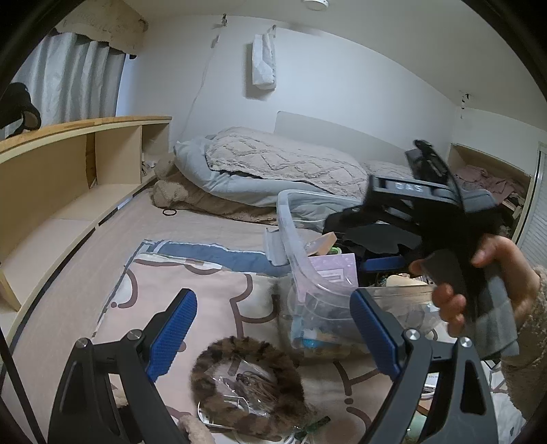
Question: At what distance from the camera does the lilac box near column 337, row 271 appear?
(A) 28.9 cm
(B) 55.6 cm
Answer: A

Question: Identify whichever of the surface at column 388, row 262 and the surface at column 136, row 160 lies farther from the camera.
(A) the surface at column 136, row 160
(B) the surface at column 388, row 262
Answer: A

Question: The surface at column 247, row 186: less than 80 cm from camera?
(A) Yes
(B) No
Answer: A

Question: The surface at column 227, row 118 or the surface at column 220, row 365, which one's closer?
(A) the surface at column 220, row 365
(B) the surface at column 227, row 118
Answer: A

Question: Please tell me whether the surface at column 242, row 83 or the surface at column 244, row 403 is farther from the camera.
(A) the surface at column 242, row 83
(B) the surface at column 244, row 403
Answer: A

